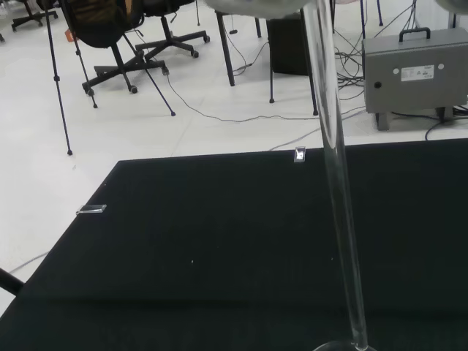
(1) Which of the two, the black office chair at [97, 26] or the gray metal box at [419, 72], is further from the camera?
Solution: black office chair
